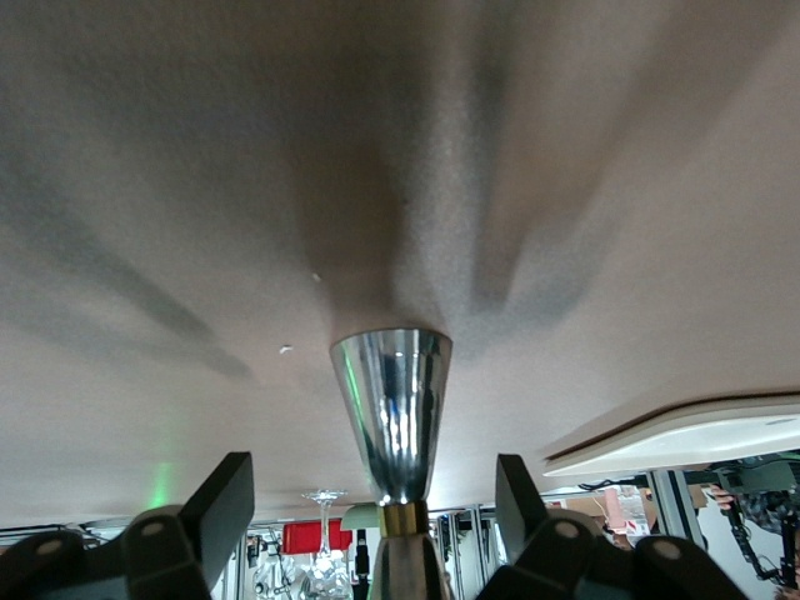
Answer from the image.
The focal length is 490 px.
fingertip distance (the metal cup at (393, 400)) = 41 mm
